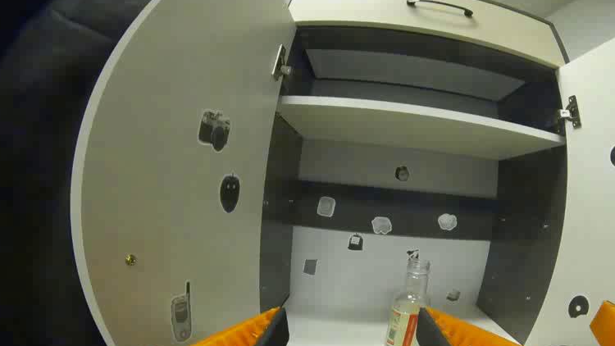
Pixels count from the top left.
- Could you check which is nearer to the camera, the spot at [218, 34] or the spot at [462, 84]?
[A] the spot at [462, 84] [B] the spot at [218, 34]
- [B]
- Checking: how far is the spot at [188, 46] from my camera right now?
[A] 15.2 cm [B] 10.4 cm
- [A]
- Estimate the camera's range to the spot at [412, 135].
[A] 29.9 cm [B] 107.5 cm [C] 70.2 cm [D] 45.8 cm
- [D]
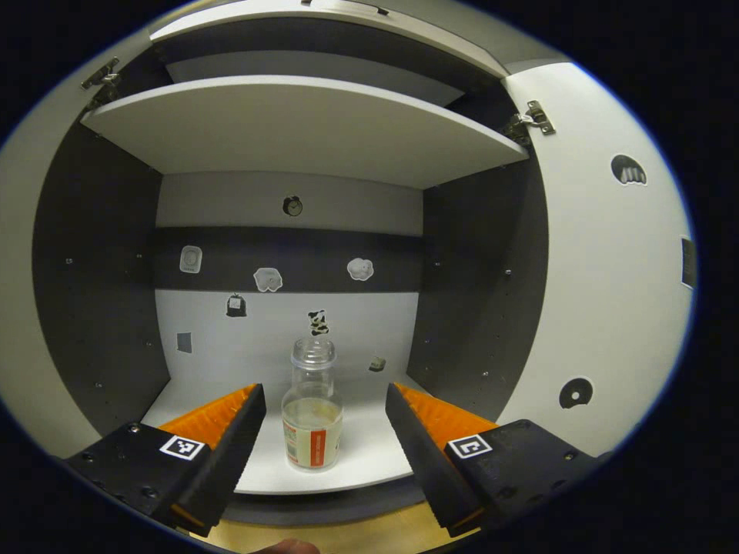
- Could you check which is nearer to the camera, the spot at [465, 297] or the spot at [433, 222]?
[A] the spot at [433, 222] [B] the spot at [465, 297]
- [B]
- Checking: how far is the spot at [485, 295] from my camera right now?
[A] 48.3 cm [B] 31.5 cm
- [B]
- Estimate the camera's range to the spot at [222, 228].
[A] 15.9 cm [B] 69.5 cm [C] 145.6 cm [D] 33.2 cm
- [D]
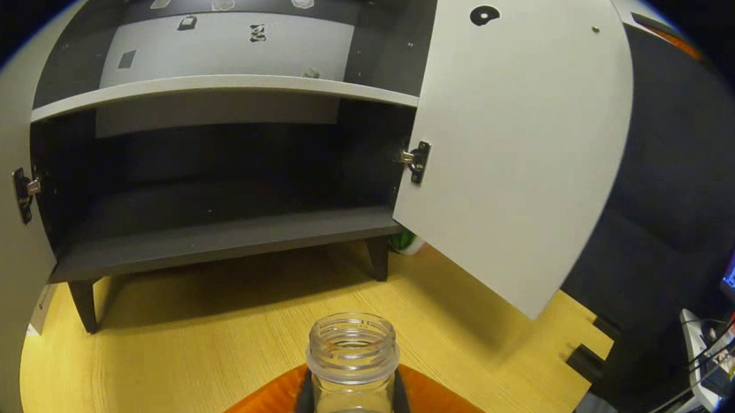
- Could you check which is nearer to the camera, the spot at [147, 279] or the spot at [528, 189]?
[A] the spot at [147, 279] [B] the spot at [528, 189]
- [B]
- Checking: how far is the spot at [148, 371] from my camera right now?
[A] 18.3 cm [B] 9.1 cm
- [A]
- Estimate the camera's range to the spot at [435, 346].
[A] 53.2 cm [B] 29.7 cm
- [B]
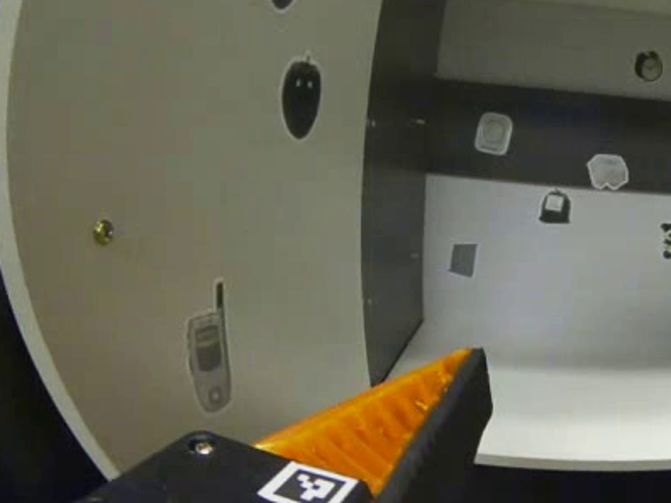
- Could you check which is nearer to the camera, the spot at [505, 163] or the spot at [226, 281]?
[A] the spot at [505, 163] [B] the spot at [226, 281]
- [B]
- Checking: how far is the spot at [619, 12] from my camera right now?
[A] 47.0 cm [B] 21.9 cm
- [A]
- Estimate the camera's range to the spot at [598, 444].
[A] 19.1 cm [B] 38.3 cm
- [B]
